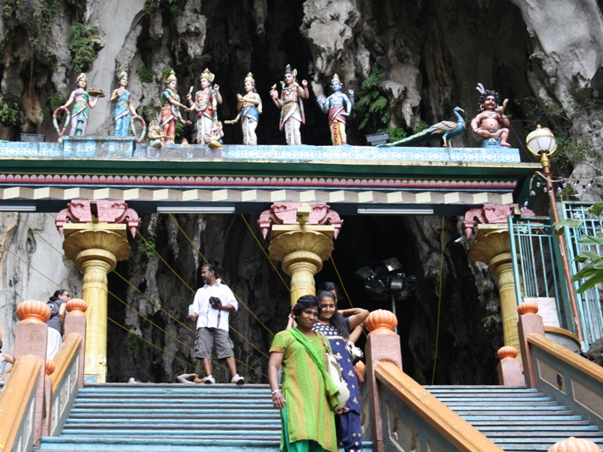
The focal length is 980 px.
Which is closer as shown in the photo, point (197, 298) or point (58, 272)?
point (197, 298)

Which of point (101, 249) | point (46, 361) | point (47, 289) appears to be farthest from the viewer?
point (47, 289)

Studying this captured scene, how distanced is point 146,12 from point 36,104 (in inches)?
118

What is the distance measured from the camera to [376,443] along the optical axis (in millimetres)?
7750

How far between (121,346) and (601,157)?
992 cm

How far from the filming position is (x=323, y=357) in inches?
279

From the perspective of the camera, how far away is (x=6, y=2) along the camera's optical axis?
706 inches

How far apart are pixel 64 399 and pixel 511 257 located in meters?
7.86

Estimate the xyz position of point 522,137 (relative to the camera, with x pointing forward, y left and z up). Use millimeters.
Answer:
(19655, -4455, 1775)

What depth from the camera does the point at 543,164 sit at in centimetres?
1302

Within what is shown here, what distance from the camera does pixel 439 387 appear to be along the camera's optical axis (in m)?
9.82

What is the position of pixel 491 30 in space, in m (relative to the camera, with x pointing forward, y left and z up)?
(19.70, -3.83, 3.94)

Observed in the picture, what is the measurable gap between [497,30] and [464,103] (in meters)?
1.59

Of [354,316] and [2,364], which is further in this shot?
[2,364]

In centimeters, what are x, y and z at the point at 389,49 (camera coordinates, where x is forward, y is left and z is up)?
(2023, -183, 366)

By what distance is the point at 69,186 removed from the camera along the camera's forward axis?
14.7 metres

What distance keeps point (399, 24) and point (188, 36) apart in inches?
175

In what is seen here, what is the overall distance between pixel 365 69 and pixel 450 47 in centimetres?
190

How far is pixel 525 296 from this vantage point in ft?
45.5

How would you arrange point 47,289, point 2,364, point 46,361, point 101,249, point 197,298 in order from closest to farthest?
1. point 46,361
2. point 2,364
3. point 197,298
4. point 101,249
5. point 47,289

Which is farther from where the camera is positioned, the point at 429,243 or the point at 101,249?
the point at 429,243

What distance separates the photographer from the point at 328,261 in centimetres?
2391

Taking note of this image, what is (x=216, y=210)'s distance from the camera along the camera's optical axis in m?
14.9
